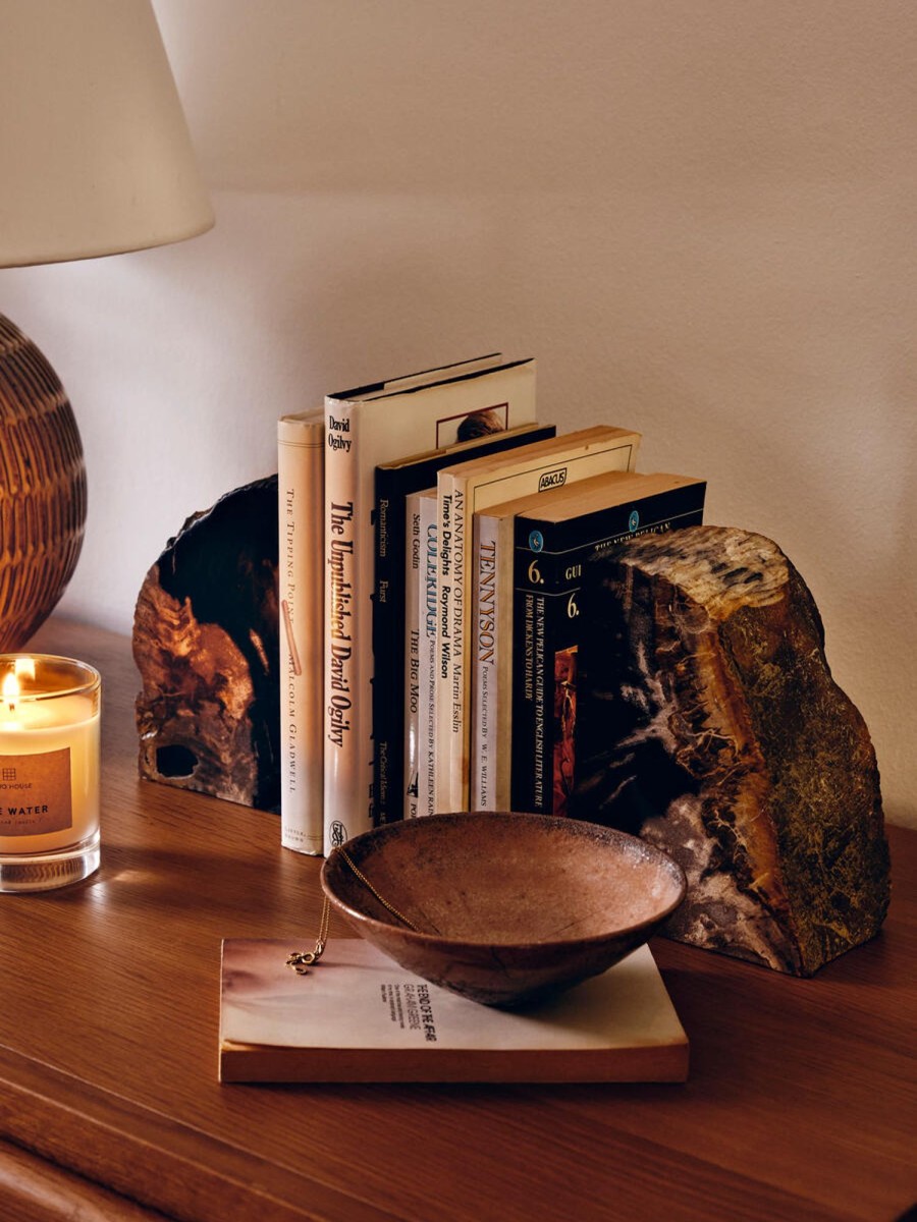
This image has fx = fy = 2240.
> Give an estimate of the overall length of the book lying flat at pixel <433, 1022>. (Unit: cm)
18.6 centimeters
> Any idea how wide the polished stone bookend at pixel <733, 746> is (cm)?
12.9 centimeters
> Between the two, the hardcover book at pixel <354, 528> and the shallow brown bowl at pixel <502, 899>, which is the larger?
the hardcover book
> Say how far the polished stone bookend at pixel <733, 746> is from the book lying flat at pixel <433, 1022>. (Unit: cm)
17.5 centimeters
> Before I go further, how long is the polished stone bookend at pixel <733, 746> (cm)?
20.0 centimeters
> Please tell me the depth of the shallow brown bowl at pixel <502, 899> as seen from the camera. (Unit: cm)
95.3 centimeters
